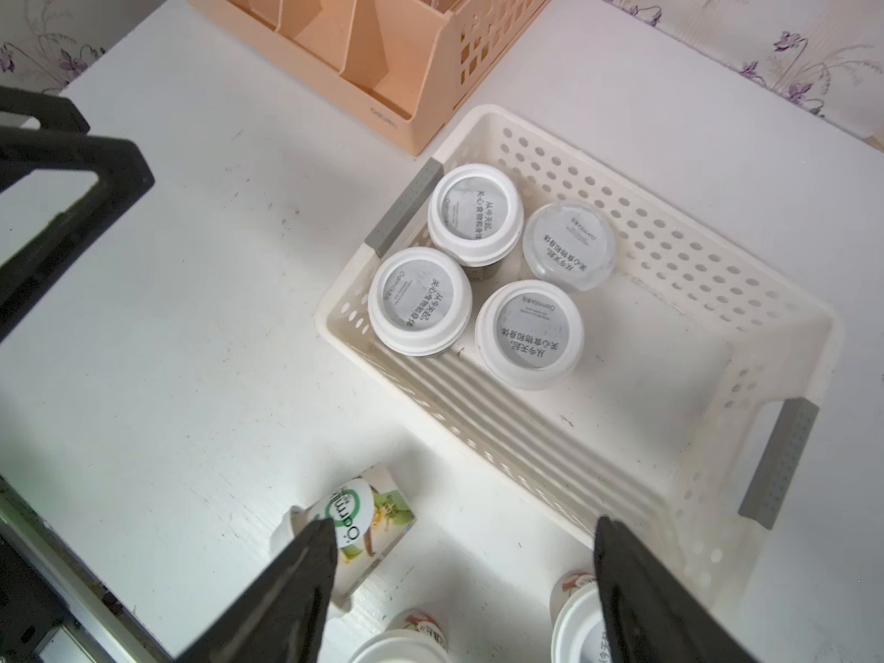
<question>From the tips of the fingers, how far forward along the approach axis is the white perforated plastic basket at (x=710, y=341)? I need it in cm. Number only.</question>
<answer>22.7</answer>
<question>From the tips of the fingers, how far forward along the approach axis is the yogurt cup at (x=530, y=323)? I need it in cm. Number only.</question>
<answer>16.5</answer>
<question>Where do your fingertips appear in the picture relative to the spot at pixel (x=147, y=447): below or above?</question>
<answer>below</answer>
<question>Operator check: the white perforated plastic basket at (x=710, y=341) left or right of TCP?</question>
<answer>right</answer>
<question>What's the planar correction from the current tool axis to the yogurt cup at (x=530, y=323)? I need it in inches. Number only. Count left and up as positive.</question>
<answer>-1.8, -0.8</answer>
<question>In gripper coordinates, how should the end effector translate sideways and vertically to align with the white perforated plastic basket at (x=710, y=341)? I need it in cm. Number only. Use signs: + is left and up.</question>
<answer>-21.9, -6.7</answer>
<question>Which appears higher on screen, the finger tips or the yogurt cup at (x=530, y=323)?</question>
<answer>the yogurt cup at (x=530, y=323)</answer>
